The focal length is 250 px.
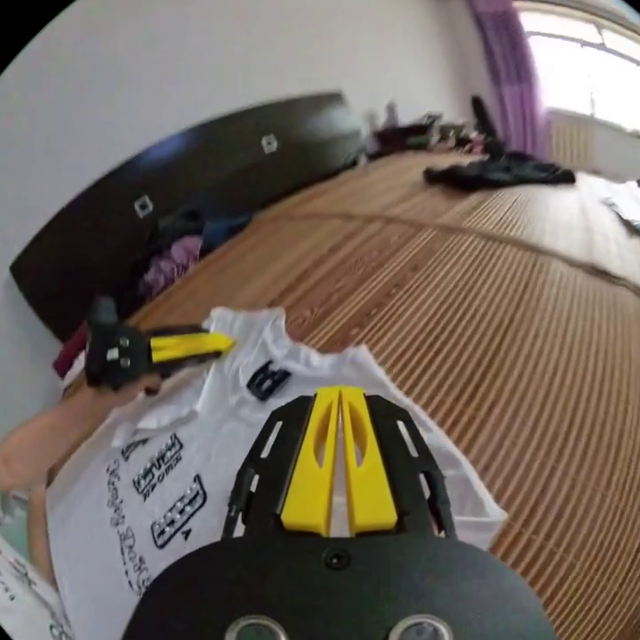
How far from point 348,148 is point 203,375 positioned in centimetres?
219.9

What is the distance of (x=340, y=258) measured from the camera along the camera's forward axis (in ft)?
1.736

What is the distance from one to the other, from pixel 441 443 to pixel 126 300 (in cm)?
126.8

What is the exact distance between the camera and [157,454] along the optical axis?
29.8 cm

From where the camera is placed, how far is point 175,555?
0.178 m

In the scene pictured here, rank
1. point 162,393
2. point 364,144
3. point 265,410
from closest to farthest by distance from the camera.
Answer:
point 265,410 → point 162,393 → point 364,144

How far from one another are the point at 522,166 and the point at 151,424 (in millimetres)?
1387

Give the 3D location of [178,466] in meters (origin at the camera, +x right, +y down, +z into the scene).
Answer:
(-0.198, 0.189, 0.272)

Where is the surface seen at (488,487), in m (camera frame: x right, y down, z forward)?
(0.141, 0.135, 0.148)

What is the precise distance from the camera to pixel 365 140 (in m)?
2.006

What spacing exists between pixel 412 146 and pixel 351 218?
180.4 cm

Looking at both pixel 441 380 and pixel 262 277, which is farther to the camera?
pixel 262 277

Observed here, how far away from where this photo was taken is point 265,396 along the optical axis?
1.018 feet

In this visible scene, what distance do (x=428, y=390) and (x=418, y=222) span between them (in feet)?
1.485

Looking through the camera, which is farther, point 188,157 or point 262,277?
point 188,157

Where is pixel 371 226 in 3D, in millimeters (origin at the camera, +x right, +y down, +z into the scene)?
(125, -239, 611)

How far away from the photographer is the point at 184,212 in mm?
1078

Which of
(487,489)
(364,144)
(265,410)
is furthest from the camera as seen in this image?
(364,144)

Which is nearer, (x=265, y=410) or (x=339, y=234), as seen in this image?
(x=265, y=410)

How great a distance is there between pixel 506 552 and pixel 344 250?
0.563 metres

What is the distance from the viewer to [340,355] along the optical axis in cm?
31.8

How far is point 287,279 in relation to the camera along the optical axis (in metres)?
0.538

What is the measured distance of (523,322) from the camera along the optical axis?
255 millimetres
